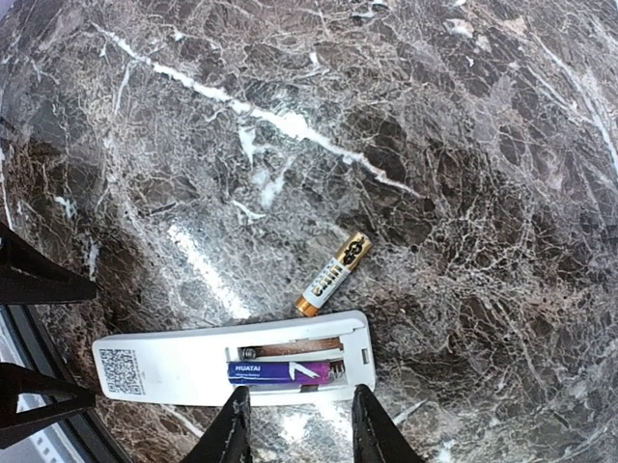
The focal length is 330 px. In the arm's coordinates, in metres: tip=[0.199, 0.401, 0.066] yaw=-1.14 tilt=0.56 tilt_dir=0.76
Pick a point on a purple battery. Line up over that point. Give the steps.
Purple battery: at (241, 371)
Spot straight below the gripper: (318, 366)
Error right in the image ~ -0.033 m
Error up in the image ~ -0.005 m
Image right, in the arm's axes = (cos(yaw), sin(yaw)) = (cos(-1.14), sin(-1.14)) = (0.418, -0.909)
Image up, in the arm's axes = (-sin(yaw), cos(yaw)) = (0.909, 0.418)
Move = error right * image right + error up * image up = -0.033 * (0.418, -0.909) + (-0.005) * (0.909, 0.418) = (-0.018, 0.028) m
Goal = tip + move = (0.199, 0.401) + (-0.018, 0.028) = (0.181, 0.429) m
Length of the move = sqrt((-0.018)**2 + 0.028**2) = 0.033 m
Already lined up (within 0.02 m)? 0.033 >= 0.02, so no
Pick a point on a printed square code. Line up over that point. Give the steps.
Printed square code: at (121, 368)
Spot straight below the gripper: (318, 366)
Error right in the image ~ -0.105 m
Error up in the image ~ -0.016 m
Image right, in the arm's axes = (cos(yaw), sin(yaw)) = (cos(-1.14), sin(-1.14)) = (0.418, -0.909)
Image up, in the arm's axes = (-sin(yaw), cos(yaw)) = (0.909, 0.418)
Move = error right * image right + error up * image up = -0.105 * (0.418, -0.909) + (-0.016) * (0.909, 0.418) = (-0.058, 0.089) m
Goal = tip + move = (0.199, 0.401) + (-0.058, 0.089) = (0.141, 0.490) m
Length of the move = sqrt((-0.058)**2 + 0.089**2) = 0.106 m
Already lined up (within 0.02 m)? 0.106 >= 0.02, so no
